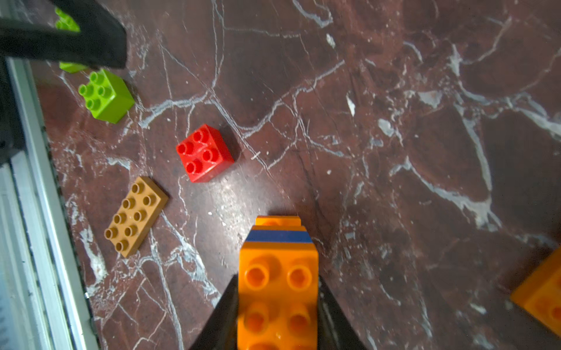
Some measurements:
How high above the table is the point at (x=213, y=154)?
It's 23 mm up.
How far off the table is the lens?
The camera is at 150 mm.
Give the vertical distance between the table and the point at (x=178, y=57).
It's 0 mm up.
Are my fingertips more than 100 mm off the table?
Nope.
